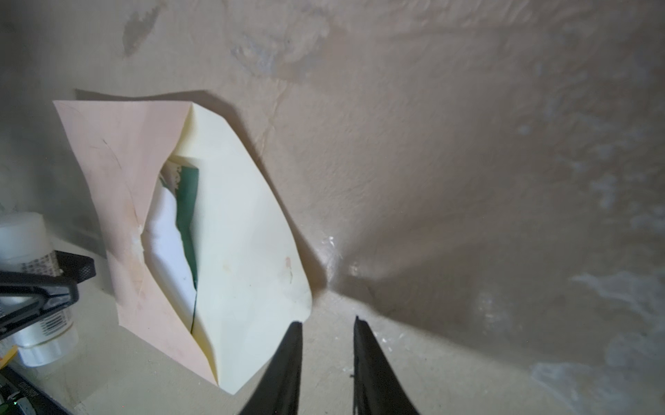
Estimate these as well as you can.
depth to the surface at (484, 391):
4 in
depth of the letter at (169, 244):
6 in
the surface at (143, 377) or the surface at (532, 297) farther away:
the surface at (143, 377)
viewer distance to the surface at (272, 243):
5 in
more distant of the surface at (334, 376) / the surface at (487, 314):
the surface at (334, 376)
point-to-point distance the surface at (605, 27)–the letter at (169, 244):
8 in
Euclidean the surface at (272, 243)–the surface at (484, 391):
4 in
